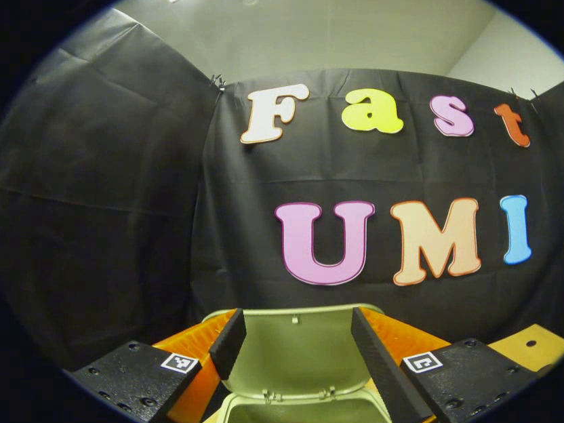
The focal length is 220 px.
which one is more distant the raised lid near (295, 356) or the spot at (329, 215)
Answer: The spot at (329, 215), by depth.
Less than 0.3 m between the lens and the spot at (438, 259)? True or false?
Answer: False
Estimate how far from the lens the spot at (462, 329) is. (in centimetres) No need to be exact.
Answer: Its depth is about 44 cm.
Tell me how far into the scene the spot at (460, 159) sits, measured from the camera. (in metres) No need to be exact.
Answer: The depth is 0.53 m.
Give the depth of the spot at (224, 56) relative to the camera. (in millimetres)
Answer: Approximately 1516 mm.
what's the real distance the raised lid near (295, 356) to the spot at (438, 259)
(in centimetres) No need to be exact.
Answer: Looks like 58 cm.
